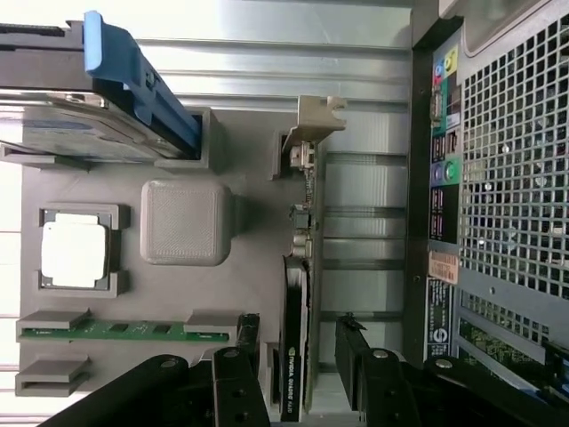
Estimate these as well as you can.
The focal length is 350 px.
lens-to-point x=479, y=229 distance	18.9 centimetres
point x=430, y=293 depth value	24.9 centimetres
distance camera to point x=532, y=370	16.0 centimetres
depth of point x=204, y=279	25.6 centimetres
